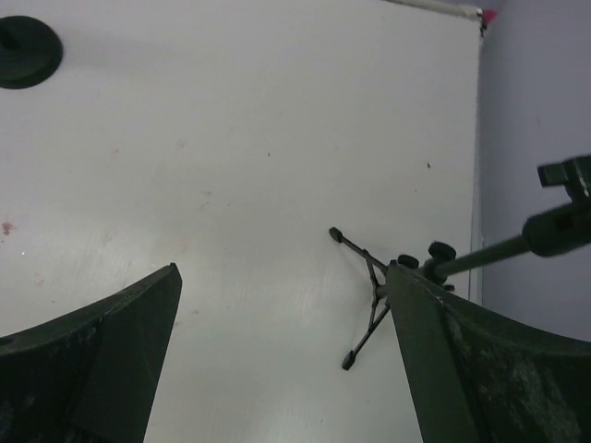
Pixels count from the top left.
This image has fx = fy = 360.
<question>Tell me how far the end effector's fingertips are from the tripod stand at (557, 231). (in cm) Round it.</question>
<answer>12 centimetres from the fingertips.</answer>
